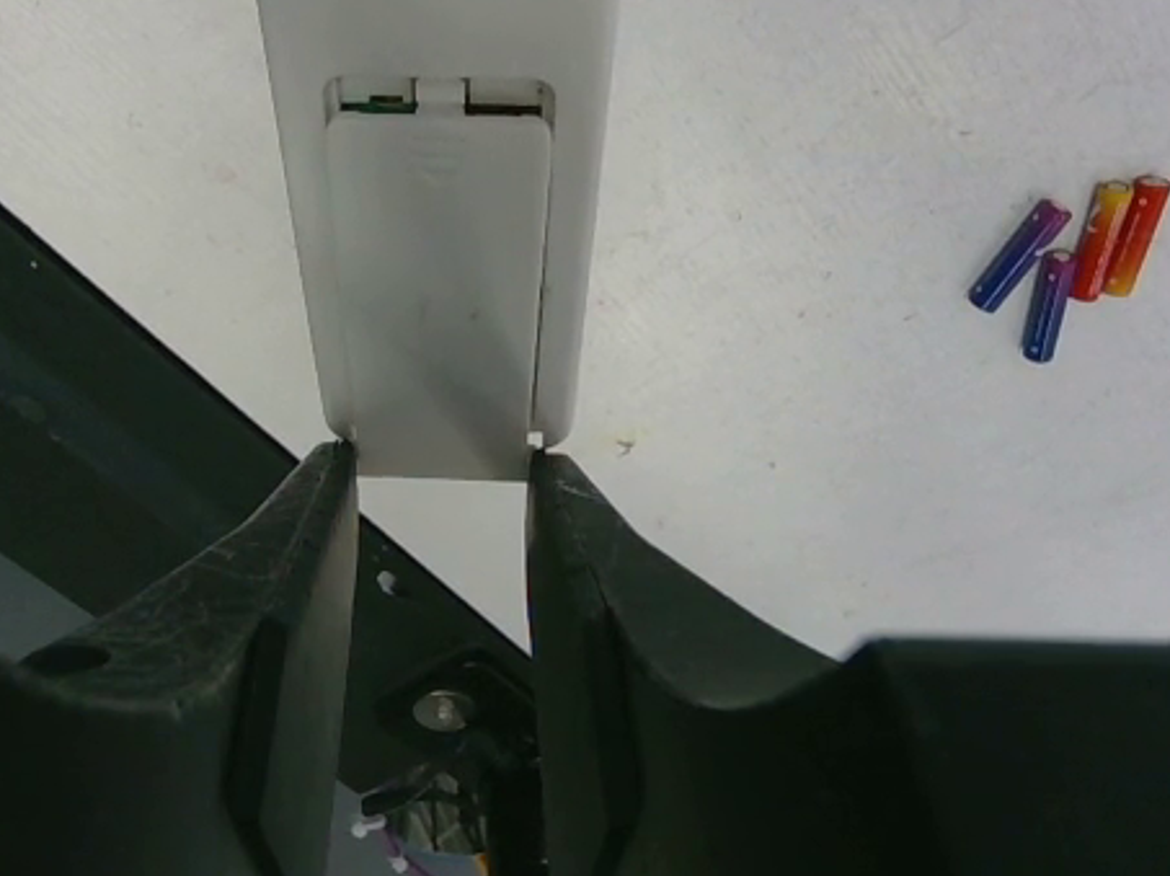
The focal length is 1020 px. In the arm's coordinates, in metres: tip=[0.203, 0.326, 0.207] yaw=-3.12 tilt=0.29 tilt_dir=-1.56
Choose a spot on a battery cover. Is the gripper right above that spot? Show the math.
Battery cover: at (435, 275)
Going straight down, the gripper lands at: (439, 463)
Offset right in the image ≈ 0.000 m
Offset up in the image ≈ 0.035 m
Image right, in the arm's axes = (cos(yaw), sin(yaw)) = (cos(-3.12), sin(-3.12)) = (-1.000, -0.022)
Image up, in the arm's axes = (-sin(yaw), cos(yaw)) = (0.022, -1.000)
Move = offset right × image right + offset up × image up = 0.000 × (-1.000, -0.022) + 0.035 × (0.022, -1.000) = (0.001, -0.035) m
Target = tip + move = (0.203, 0.326) + (0.001, -0.035) = (0.204, 0.291) m
Length of the move = √(0.001² + (-0.035)²) = 0.035 m
Lined up (within 0.02 m)? 0.035 ≥ 0.02, so no
